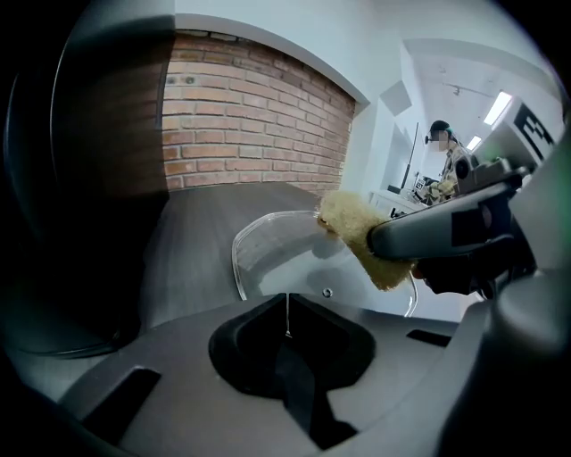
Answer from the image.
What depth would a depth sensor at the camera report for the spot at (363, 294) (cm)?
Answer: 15.1
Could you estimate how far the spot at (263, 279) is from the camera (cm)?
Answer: 16.0
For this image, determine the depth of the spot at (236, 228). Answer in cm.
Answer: 26.2
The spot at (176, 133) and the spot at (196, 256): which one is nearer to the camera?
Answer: spot at (196, 256)
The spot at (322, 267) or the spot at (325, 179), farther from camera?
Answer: spot at (325, 179)
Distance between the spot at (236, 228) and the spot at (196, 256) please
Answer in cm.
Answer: 10.0
